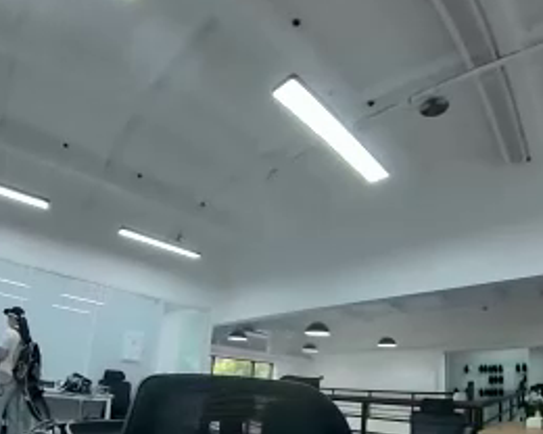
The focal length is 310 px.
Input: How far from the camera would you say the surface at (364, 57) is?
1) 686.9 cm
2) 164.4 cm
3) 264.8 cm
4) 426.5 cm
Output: 3
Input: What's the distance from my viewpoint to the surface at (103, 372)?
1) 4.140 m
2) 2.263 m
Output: 1
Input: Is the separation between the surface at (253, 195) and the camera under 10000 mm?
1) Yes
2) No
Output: 1
